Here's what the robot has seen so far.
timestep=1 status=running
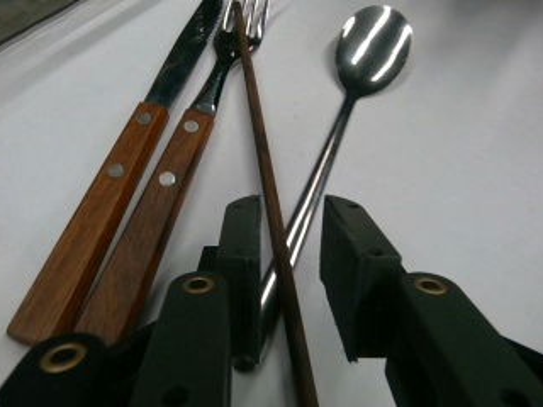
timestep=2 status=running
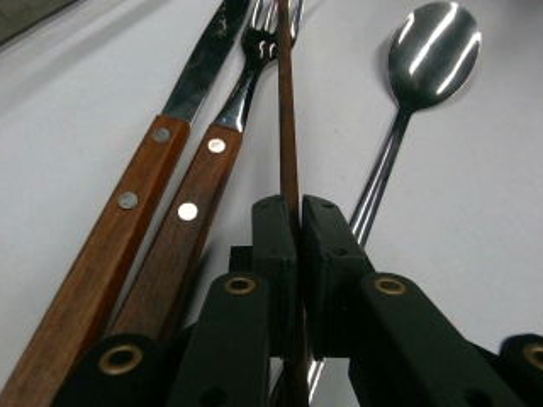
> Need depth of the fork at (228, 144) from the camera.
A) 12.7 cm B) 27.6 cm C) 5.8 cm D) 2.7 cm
A
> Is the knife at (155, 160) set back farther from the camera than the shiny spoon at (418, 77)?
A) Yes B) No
B
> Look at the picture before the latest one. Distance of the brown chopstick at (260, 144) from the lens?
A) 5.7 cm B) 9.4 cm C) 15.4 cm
C
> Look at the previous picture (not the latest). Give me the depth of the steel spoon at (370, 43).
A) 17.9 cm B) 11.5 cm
A
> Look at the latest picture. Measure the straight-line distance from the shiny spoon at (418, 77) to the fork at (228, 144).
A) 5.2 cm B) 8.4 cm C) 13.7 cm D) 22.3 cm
B
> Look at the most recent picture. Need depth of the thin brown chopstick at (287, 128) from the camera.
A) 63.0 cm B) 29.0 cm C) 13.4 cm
C
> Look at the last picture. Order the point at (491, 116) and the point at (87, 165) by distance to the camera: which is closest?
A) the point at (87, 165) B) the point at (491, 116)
A
